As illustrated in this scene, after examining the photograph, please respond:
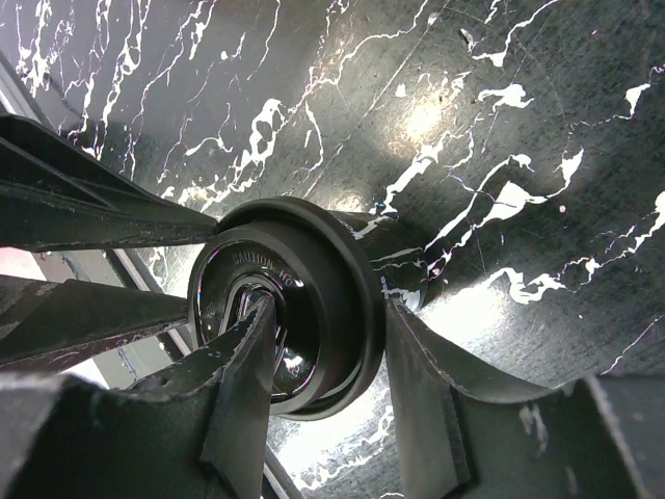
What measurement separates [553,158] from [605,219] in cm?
3.5

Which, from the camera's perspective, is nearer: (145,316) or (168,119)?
(145,316)

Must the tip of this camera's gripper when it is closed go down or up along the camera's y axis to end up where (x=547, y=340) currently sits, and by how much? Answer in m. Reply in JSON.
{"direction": "down", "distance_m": 0.022}

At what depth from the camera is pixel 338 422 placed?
0.903ft

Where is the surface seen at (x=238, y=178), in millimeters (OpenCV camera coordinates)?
(-69, -53, 288)

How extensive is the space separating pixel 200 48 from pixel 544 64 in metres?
0.228

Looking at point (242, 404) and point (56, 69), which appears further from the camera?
point (56, 69)

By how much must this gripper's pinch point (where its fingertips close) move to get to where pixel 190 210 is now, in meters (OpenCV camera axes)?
(-0.055, -0.036, 0.008)

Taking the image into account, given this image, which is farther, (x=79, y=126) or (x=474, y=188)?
(x=79, y=126)

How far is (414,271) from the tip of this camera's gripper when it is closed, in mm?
67

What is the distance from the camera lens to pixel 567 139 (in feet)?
0.581

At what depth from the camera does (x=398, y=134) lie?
219 mm

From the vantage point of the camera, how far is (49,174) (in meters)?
0.126

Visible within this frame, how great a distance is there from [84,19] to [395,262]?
0.372m

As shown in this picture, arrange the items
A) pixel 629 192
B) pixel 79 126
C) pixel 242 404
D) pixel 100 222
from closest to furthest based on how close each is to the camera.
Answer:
pixel 242 404 → pixel 100 222 → pixel 629 192 → pixel 79 126

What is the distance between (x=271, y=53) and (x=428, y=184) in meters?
0.133

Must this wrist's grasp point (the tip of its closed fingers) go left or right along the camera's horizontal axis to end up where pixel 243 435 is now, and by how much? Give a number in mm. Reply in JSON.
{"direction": "left", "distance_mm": 18}

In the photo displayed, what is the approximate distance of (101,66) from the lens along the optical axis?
1.167 feet

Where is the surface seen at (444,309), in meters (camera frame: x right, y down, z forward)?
(0.058, 0.030, 0.221)

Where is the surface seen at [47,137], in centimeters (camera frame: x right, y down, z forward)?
(-10.3, -4.1, 14.3)

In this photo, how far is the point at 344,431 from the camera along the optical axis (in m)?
0.274

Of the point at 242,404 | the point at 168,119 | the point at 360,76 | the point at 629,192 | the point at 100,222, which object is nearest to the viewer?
the point at 242,404

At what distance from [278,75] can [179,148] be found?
0.365ft

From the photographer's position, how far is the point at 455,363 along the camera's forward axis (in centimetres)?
8.5

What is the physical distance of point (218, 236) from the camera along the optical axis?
0.151 meters

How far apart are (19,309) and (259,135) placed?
0.174m

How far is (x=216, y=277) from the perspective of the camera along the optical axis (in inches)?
6.27
